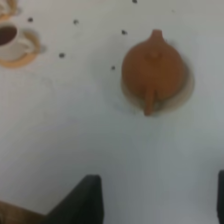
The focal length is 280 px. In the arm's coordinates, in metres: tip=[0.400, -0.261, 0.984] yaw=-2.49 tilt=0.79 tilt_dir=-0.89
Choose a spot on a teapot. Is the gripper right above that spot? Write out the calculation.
Teapot: at (153, 70)
Going straight down, the gripper lands at: (155, 216)
Offset right in the picture ≈ 0.002 m
Offset up in the picture ≈ 0.174 m
Picture right, in the arm's axes = (cos(yaw), sin(yaw)) = (cos(-2.49), sin(-2.49)) = (-0.795, -0.606)
Picture up, in the arm's axes = (-sin(yaw), cos(yaw)) = (0.606, -0.795)
Move = offset right × picture right + offset up × picture up = 0.002 × (-0.795, -0.606) + 0.174 × (0.606, -0.795) = (0.104, -0.140) m
Goal = tip + move = (0.400, -0.261) + (0.104, -0.140) = (0.504, -0.401) m
Length of the move = √(0.104² + (-0.140)²) = 0.174 m
Lined up (within 0.02 m)? 0.174 ≥ 0.02, so no
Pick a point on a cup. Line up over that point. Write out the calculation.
Cup: at (8, 40)
Going straight down, the gripper lands at: (155, 216)
Offset right in the picture ≈ -0.211 m
Offset up in the picture ≈ 0.246 m
Picture right, in the arm's axes = (cos(yaw), sin(yaw)) = (cos(-2.49), sin(-2.49)) = (-0.795, -0.606)
Picture up, in the arm's axes = (-sin(yaw), cos(yaw)) = (0.606, -0.795)
Move = offset right × picture right + offset up × picture up = -0.211 × (-0.795, -0.606) + 0.246 × (0.606, -0.795) = (0.317, -0.068) m
Goal = tip + move = (0.400, -0.261) + (0.317, -0.068) = (0.717, -0.329) m
Length of the move = √(0.317² + (-0.068)²) = 0.324 m
Lined up before moving (within 0.02 m)? 0.324 ≥ 0.02, so no
